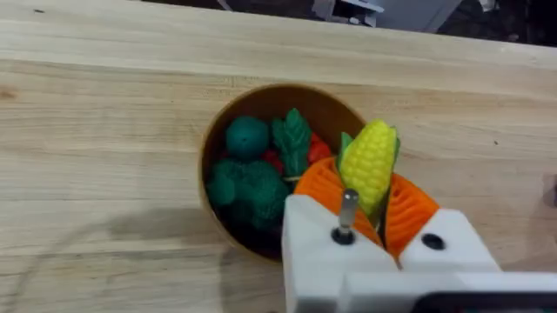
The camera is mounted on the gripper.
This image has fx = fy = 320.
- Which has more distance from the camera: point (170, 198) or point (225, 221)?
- Point (170, 198)
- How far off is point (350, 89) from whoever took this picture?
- 14.9 in
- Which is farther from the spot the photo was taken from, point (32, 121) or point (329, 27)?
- Point (329, 27)
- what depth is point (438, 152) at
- 14.8 in
